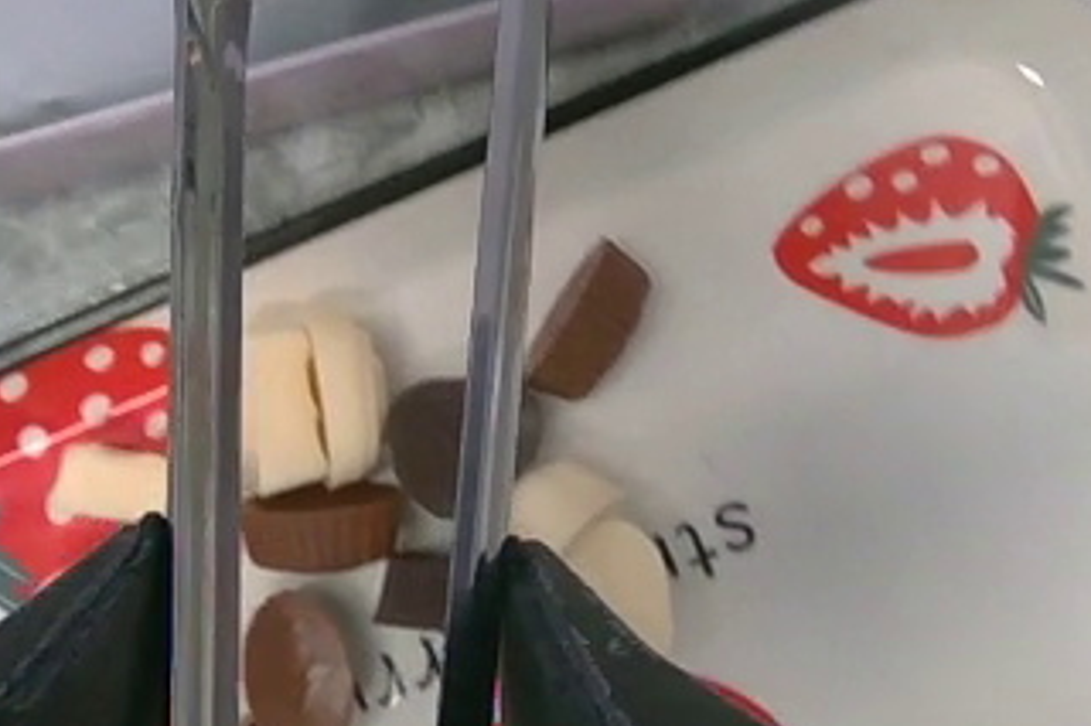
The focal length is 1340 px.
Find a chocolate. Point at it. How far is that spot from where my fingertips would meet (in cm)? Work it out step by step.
Where the fingertips would meet: pixel (334, 563), depth ~ 14.9 cm
Chocolate: pixel (601, 308), depth ~ 29.0 cm
Ahead = object depth - fingertip depth = 29.0 - 14.9 = 14.1 cm
Right of the fingertips ~ 5.2 cm
Down from the fingertips ~ -3.8 cm
Distance = sqrt(ahead**2 + right**2 + down**2) = sqrt(14.1**2 + 5.2**2 + (-3.8)**2) = 15.5 cm
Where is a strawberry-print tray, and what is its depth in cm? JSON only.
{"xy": [956, 420], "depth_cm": 30.7}
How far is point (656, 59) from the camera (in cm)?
31.1
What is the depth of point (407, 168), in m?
0.299
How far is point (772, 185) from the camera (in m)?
0.307
